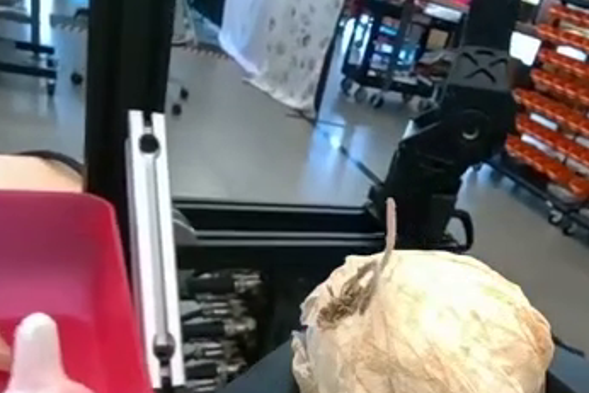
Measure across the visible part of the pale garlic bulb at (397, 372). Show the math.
Physical size: about 3.9 cm
Opposite edges: (294, 369), (546, 378)
Size in pixels = sqrt((546 - 294)^2 + (378 - 369)^2) = 252 px
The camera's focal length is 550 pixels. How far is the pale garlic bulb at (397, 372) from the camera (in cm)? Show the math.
Distance = focal length * physical size / size in pixels = 550 * 3.9 / 252 = 8.5 cm
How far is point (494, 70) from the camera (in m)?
0.397
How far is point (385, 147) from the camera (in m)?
3.573
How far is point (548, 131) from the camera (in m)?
3.558
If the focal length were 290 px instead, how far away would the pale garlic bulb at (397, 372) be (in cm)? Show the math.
Distance = focal length * physical size / size in pixels = 290 * 3.9 / 252 = 4.5 cm
